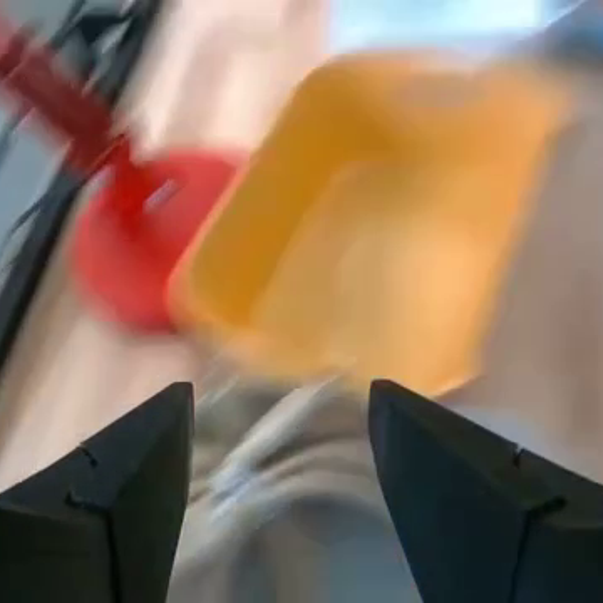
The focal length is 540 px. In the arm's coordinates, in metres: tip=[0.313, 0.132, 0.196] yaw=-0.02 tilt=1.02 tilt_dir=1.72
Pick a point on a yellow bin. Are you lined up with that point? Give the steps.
Yellow bin: pixel (335, 278)
Going straight down, the gripper lands at: (355, 579)
Error right in the image ≈ 0.013 m, ignoring height (the point only appears left of the landing spot because of the viewpoint)
Error up in the image ≈ 0.167 m
Image right, in the arm's axes = (cos(yaw), sin(yaw)) = (cos(-0.02), sin(-0.02)) = (1.000, -0.020)
Image up, in the arm's axes = (-sin(yaw), cos(yaw)) = (0.020, 1.000)
Move = error right * image right + error up * image up = 0.013 * (1.000, -0.020) + 0.167 * (0.020, 1.000) = (0.016, 0.167) m
New position = tip + move = (0.313, 0.132) + (0.016, 0.167) = (0.329, 0.299) m
Distance to move = sqrt(0.016^2 + 0.167^2) = 0.168 m
Lined up (within 0.02 m)? 0.168 >= 0.02, so no
